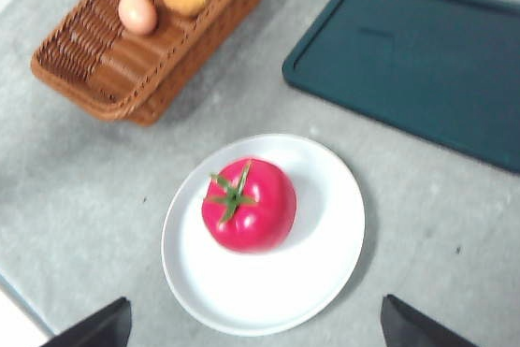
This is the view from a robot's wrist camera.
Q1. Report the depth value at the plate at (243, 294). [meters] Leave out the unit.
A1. 0.364

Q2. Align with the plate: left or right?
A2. left

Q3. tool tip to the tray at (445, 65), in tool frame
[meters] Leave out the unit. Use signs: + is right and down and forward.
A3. +0.177, -0.054, +0.314

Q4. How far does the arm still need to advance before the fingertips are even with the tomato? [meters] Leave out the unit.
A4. 0.205

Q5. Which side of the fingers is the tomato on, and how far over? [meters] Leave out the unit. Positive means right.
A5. -0.005

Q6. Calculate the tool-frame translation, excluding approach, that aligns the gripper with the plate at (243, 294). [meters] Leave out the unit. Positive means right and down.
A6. -0.011, +0.129

